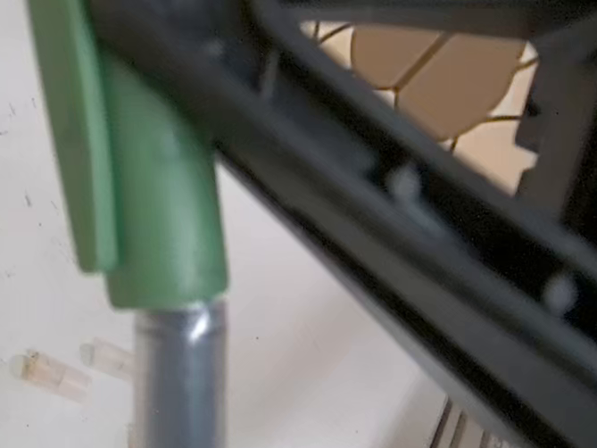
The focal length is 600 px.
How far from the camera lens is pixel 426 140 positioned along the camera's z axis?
5.6 centimetres

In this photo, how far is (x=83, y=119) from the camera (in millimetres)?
53

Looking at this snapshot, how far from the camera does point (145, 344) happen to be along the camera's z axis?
5.7 cm

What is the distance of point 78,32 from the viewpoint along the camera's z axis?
53 mm
